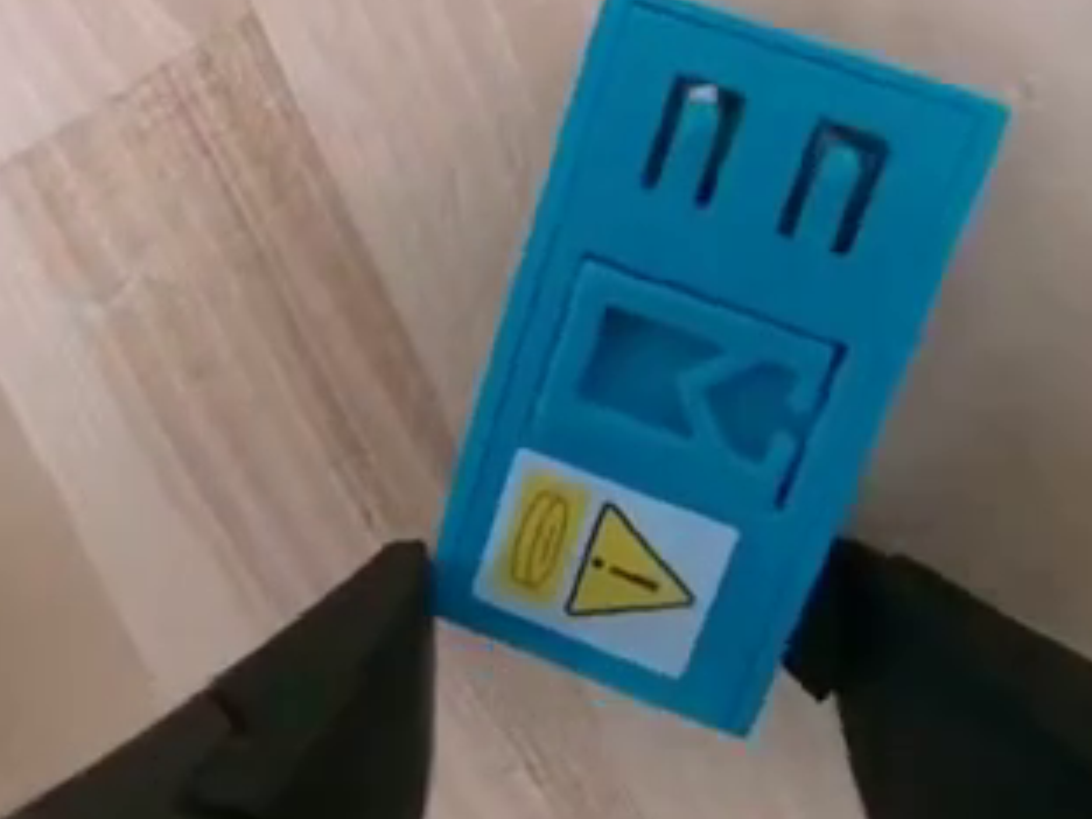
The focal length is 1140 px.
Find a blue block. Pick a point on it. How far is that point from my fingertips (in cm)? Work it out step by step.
Where the fingertips would meet: at (654, 594), depth ≈ 10.9 cm
Blue block: at (722, 344), depth ≈ 9.0 cm
Forward = object depth − fingertip depth = 9.0 − 10.9 = -1.9 cm
Right of the fingertips ≈ 0.4 cm
Down from the fingertips ≈ -2.3 cm
Straight-line distance = √(forward² + right² + down²) = √((-1.9)² + 0.4² + (-2.3)²) = 3.0 cm
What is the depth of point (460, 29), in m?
0.105
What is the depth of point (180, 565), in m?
0.123
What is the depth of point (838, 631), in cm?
10.3
